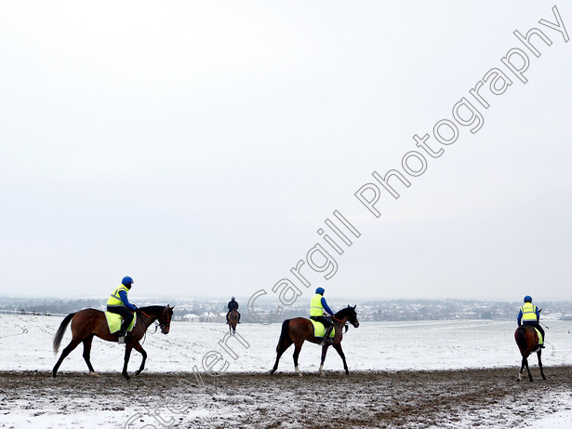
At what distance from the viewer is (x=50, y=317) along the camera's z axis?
4574 cm

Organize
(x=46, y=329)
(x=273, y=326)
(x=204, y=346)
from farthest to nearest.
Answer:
(x=273, y=326)
(x=46, y=329)
(x=204, y=346)

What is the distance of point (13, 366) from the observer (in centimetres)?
1621

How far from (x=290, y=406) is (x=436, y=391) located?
496 centimetres

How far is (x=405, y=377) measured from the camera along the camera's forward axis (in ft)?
57.2

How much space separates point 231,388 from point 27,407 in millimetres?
5025

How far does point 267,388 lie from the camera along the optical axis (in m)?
13.4

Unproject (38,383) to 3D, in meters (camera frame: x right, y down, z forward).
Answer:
(-5.87, 4.02, 12.38)

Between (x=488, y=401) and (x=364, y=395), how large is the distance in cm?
288

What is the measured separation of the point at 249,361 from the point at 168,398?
9.25 metres

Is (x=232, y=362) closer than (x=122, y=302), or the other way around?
(x=122, y=302)

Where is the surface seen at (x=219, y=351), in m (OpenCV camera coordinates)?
(-2.95, 6.01, 23.23)

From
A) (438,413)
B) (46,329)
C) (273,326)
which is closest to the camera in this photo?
(438,413)

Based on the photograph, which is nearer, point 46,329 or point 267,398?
point 267,398

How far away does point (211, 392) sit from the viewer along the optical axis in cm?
1245

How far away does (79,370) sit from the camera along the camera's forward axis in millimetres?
15426

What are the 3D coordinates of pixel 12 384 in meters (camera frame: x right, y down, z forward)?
(-6.33, 3.95, 12.05)

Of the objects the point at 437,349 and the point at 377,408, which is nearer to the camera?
the point at 377,408

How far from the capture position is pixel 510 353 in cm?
2871

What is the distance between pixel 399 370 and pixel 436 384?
3961mm

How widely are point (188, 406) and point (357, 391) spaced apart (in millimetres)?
4962

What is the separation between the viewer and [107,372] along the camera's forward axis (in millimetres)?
15440

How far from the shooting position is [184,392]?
1224 cm
